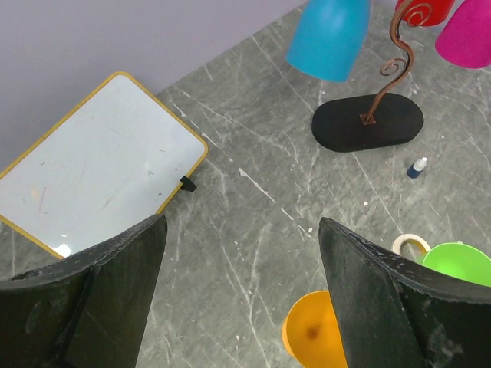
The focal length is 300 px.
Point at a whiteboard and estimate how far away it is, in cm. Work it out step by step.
Position in the image: (108, 168)
Edges: (29, 238), (171, 111)
Size in the image = sqrt((171 - 29)^2 + (238 - 111)^2) = 191 px
Real size ≈ 29.8 cm
Distance = focal length * real size / size in the image = 300 * 29.8 / 191 = 46.8 cm
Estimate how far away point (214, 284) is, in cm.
48.0
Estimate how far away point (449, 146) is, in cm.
57.4
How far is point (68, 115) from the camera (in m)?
0.475
